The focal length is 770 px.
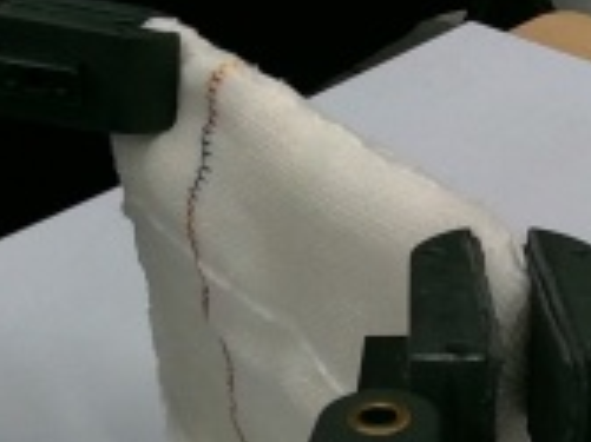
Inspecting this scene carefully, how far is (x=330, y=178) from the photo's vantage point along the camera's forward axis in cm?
15.0

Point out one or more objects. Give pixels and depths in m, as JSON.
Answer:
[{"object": "cloth", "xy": [288, 281], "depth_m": 0.158}]

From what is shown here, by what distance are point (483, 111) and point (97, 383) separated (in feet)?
0.90

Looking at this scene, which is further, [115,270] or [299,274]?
[115,270]

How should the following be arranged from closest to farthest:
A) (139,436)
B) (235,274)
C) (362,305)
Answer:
(362,305) < (235,274) < (139,436)

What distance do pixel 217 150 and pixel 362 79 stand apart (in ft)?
1.25

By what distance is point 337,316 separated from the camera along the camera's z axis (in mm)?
142

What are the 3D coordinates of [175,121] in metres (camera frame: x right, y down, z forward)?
(-0.027, -0.023, 0.188)

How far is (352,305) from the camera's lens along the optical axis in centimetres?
13.9

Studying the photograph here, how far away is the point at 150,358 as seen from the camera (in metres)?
0.36

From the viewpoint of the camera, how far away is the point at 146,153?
0.633ft

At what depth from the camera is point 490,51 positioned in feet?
1.79

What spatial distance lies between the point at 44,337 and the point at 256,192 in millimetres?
255

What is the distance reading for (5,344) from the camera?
15.48 inches

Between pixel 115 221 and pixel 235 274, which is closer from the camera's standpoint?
pixel 235 274

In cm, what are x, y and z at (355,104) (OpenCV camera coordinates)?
(4.2, -7.8, 51.9)

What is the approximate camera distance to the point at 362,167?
14.7cm
